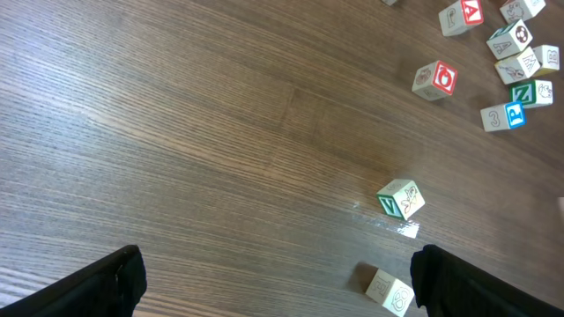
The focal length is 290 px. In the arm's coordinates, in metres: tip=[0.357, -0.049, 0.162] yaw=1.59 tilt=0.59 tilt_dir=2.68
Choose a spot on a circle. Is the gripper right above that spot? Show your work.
Circle: at (522, 34)
Spot straight below the gripper: (223, 207)
Offset right in the image ≈ 0.353 m
Offset up in the image ≈ 0.204 m
Image right, in the arm's axes = (cos(yaw), sin(yaw)) = (cos(1.59), sin(1.59)) = (-0.019, 1.000)
Image up, in the arm's axes = (-sin(yaw), cos(yaw)) = (-1.000, -0.019)
Move = offset right · image right + offset up · image up = 0.353 · (-0.019, 1.000) + 0.204 · (-1.000, -0.019) = (-0.211, 0.349) m
Goal = tip + move = (0.357, -0.049) + (-0.211, 0.349) = (0.146, 0.300) m
Distance to move = √((-0.211)² + 0.349²) = 0.408 m
Lined up (within 0.02 m)? 0.408 ≥ 0.02, so no
